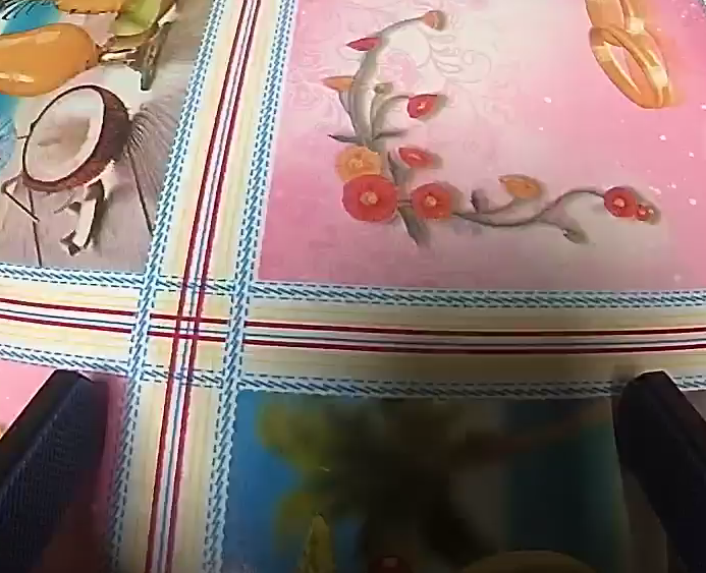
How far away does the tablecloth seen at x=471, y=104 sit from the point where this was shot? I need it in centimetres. Roughly 15.2 cm.
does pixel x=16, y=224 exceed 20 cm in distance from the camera no
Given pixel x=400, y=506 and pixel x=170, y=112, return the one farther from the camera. Pixel x=170, y=112 lies farther out.
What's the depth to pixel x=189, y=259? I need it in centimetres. Looks like 13.5 cm.
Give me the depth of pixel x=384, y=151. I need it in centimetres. Roughly 14.6 cm from the viewpoint.
